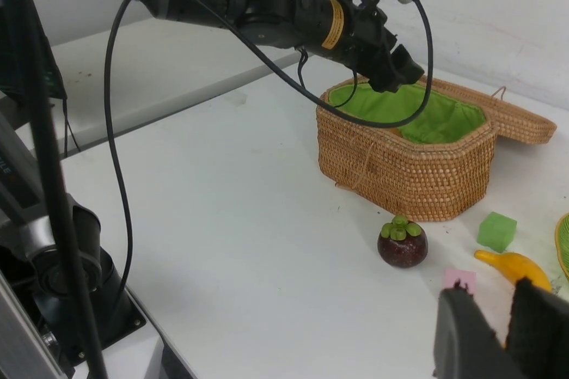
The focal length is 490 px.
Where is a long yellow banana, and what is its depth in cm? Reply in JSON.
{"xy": [517, 267], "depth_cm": 60.0}
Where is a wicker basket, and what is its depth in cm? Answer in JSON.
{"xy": [424, 180], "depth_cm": 65.6}
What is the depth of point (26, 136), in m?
1.03
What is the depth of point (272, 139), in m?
0.96
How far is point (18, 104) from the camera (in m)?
1.13
